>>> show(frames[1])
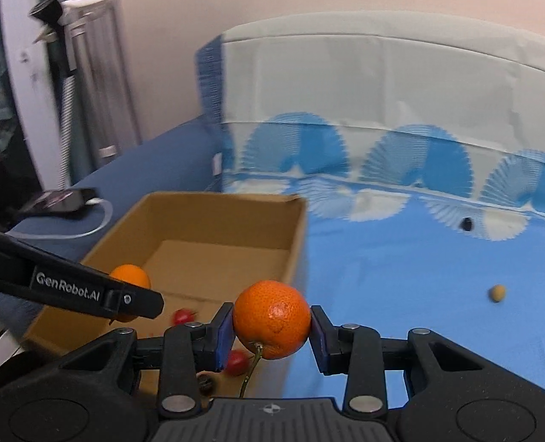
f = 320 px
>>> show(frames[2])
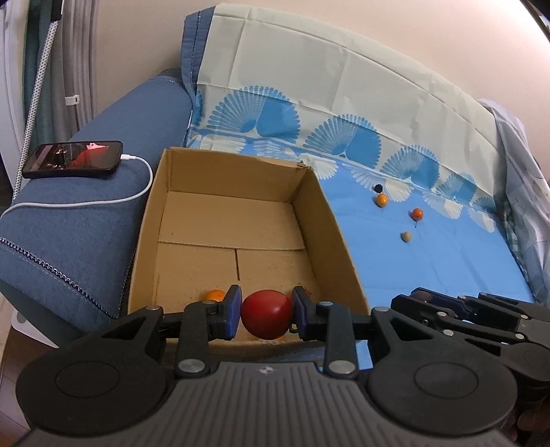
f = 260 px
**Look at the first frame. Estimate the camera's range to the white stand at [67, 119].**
73.7 cm

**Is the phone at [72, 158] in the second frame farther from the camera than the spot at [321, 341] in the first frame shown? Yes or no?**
Yes

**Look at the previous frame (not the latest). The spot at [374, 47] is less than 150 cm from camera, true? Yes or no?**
Yes

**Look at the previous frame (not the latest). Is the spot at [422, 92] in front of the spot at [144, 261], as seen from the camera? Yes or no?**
No

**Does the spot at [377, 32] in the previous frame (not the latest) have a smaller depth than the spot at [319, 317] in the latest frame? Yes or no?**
No

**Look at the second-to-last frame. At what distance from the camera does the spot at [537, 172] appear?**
54.7 cm

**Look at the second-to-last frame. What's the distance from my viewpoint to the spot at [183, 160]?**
68.0 cm

